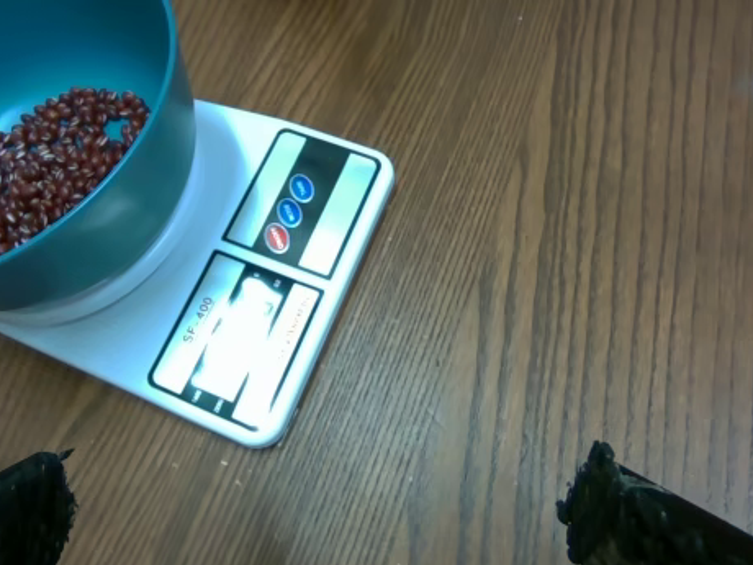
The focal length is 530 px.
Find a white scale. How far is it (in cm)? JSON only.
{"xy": [200, 329], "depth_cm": 23.6}
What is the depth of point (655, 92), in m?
0.271
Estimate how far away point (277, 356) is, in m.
0.230
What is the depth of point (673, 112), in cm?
26.5
